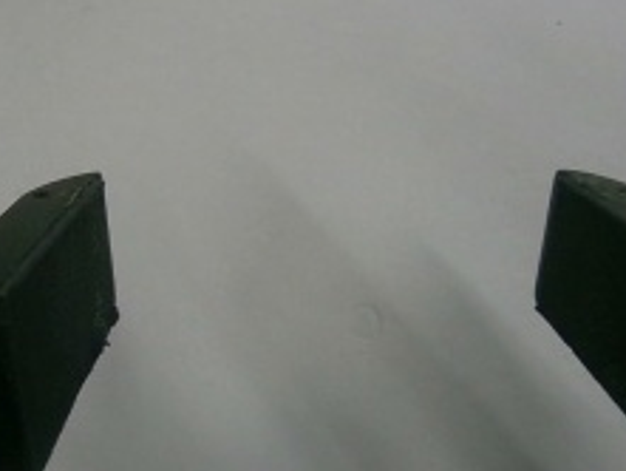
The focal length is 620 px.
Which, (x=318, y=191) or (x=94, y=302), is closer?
(x=94, y=302)

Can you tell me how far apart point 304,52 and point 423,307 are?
7.5 centimetres

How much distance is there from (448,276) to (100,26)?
0.121 metres

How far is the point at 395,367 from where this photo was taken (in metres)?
0.127

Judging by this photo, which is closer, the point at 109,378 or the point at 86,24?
the point at 109,378

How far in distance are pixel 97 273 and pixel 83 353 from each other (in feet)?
0.042

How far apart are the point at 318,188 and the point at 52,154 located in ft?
0.233

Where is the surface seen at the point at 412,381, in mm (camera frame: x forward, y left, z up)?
(125, -20, -29)

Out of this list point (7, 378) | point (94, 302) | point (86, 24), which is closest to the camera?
point (7, 378)

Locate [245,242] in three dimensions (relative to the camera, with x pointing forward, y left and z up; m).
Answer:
(0.142, 0.016, -0.002)

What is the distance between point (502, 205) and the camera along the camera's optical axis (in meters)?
0.139

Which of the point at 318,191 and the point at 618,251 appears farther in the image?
the point at 318,191

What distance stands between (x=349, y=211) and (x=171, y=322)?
0.047 metres

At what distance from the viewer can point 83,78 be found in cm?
16.7

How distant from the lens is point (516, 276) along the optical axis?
132mm

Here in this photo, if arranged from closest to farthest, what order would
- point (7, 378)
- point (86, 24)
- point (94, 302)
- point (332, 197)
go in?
point (7, 378) → point (94, 302) → point (332, 197) → point (86, 24)

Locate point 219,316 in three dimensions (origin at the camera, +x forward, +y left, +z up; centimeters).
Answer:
(13.5, 2.1, -1.8)

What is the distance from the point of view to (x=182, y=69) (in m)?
0.164

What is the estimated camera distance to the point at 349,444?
122mm

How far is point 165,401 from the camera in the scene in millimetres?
129

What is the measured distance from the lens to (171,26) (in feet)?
0.560

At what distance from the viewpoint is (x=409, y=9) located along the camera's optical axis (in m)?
0.164
